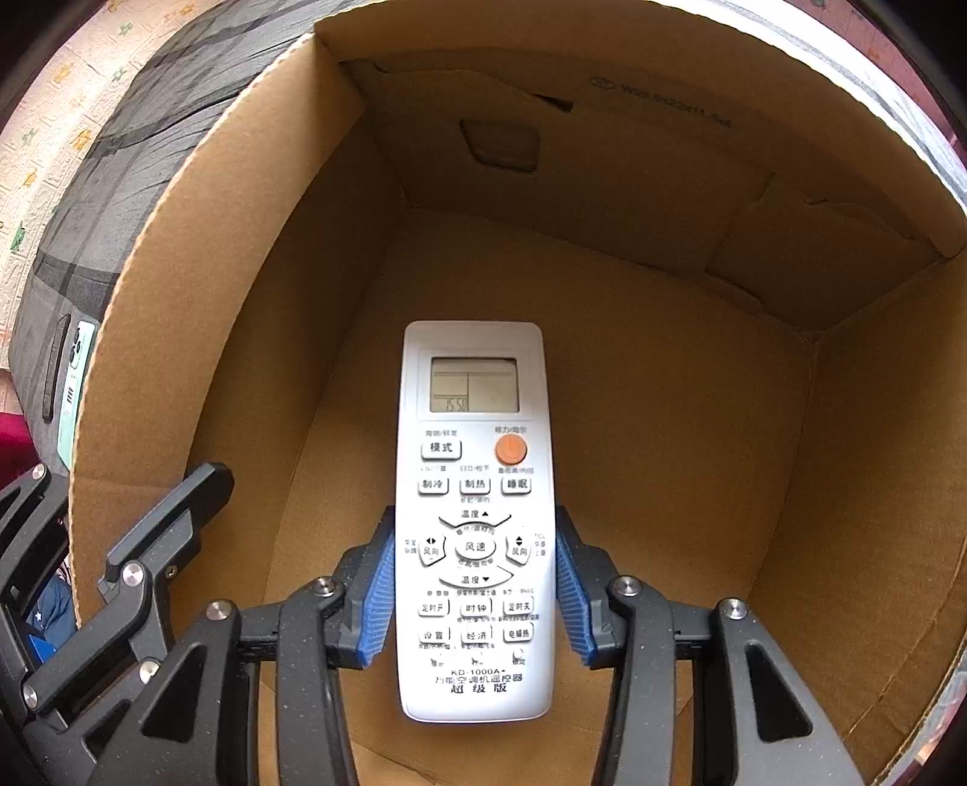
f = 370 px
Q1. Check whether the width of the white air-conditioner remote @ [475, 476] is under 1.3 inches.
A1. No

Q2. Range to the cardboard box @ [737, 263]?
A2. Looks like 4.2 inches.

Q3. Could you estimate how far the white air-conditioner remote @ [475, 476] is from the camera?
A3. Looks like 4.1 inches.

